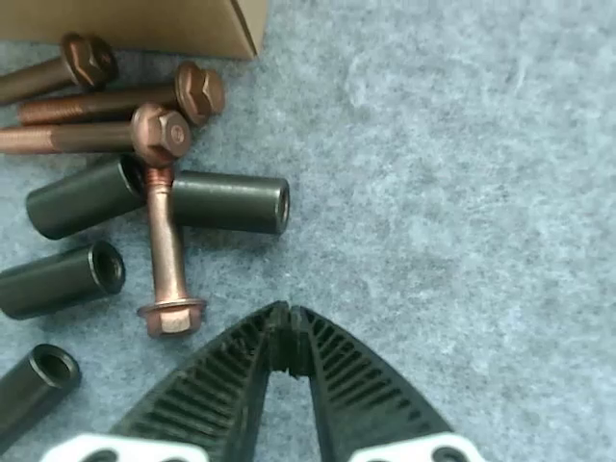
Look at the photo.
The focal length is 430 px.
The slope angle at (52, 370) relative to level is 90°.
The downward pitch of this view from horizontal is 79°.
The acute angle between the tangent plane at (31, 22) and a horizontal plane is 88°.
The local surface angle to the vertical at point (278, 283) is 90°.
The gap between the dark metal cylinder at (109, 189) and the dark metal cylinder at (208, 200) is 1.3 cm.
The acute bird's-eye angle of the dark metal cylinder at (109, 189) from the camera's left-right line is 20°.
